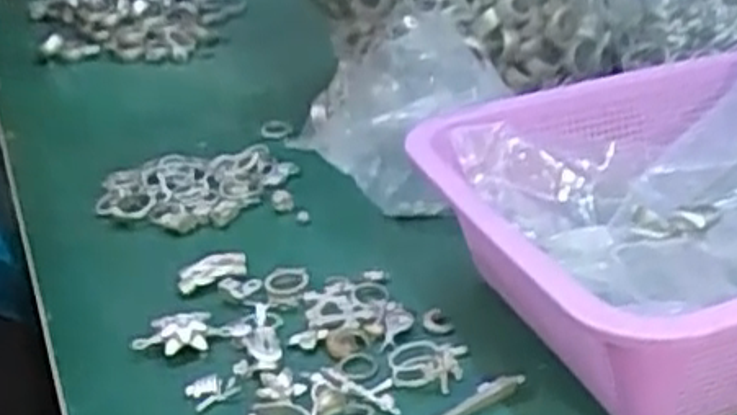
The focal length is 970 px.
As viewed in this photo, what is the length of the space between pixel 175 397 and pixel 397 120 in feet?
0.677

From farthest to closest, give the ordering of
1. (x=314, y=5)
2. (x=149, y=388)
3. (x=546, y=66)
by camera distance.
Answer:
1. (x=314, y=5)
2. (x=546, y=66)
3. (x=149, y=388)

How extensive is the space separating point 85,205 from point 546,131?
297 millimetres

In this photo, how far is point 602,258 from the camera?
44.0 cm

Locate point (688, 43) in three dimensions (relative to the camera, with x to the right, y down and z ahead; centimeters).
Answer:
(20.5, -10.6, 61.1)

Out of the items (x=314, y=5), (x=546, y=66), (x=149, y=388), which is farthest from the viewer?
(x=314, y=5)

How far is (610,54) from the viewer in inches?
25.54

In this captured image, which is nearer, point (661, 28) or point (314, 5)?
point (661, 28)

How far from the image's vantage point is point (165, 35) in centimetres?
86.3

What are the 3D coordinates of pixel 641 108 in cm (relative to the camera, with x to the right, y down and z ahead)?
(15.0, -5.5, 52.5)

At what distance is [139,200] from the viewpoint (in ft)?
1.992

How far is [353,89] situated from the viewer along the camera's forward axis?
0.650m

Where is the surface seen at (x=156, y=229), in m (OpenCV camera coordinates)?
(-0.125, 0.014, 0.592)

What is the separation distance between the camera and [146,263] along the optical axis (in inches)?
22.09

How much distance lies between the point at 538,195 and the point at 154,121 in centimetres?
36.8

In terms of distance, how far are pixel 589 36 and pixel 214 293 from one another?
0.975ft

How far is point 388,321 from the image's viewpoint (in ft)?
1.551

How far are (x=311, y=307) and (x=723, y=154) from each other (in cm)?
22.6

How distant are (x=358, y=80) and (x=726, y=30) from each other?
0.237 m

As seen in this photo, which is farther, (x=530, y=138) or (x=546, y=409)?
(x=530, y=138)

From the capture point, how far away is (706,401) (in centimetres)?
36.2

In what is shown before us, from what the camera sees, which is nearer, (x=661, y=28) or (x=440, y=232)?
(x=440, y=232)

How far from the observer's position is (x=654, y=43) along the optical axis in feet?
2.048
